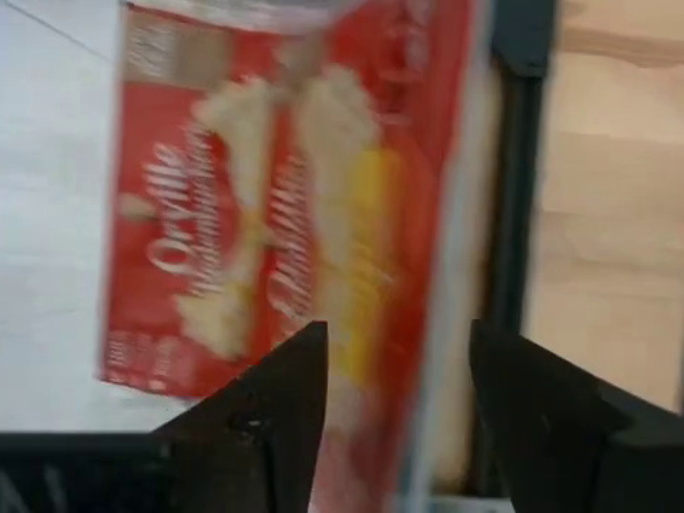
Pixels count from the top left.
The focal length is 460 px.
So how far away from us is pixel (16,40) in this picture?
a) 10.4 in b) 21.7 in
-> a
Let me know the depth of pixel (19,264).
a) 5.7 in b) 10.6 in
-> b
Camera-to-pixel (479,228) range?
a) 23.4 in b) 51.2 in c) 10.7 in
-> c
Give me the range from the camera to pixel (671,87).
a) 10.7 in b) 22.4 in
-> a
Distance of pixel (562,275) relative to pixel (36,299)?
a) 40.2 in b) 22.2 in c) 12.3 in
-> c
